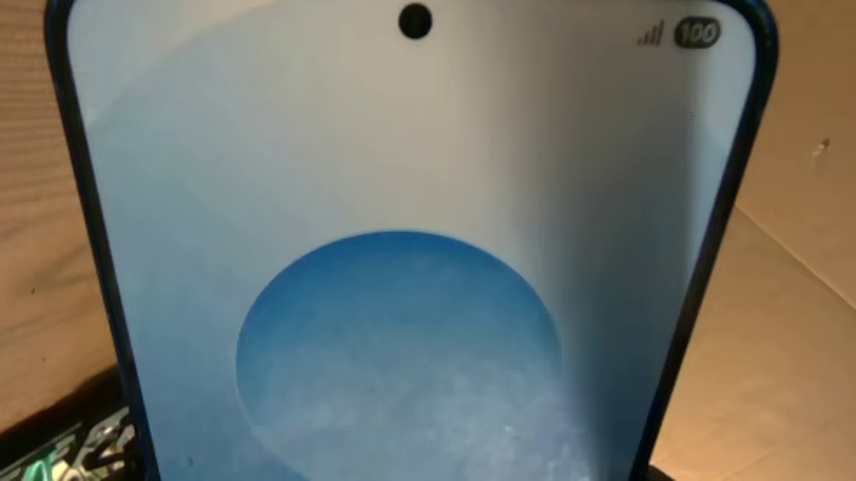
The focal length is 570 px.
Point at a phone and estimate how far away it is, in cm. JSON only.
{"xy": [407, 168], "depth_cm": 6.6}
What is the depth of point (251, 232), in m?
0.069
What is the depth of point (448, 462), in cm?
8.4
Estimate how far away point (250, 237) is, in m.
0.069
